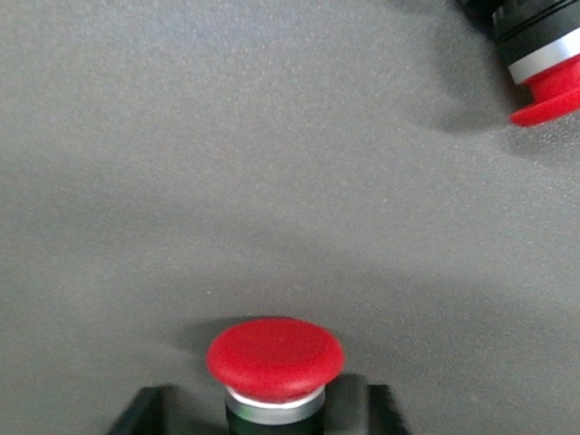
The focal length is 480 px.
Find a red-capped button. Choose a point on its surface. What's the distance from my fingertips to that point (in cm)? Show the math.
Where the fingertips would meet: pixel (266, 427), depth ≈ 16.4 cm
Red-capped button: pixel (272, 371), depth ≈ 12.5 cm
Forward = object depth − fingertip depth = 12.5 − 16.4 = -3.9 cm
Right of the fingertips ≈ 0.4 cm
Down from the fingertips ≈ -3.0 cm
Total distance = √(forward² + right² + down²) = √((-3.9)² + 0.4² + (-3.0)²) = 4.9 cm
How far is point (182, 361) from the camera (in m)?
0.157
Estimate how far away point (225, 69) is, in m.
0.139
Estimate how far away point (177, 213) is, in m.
0.148
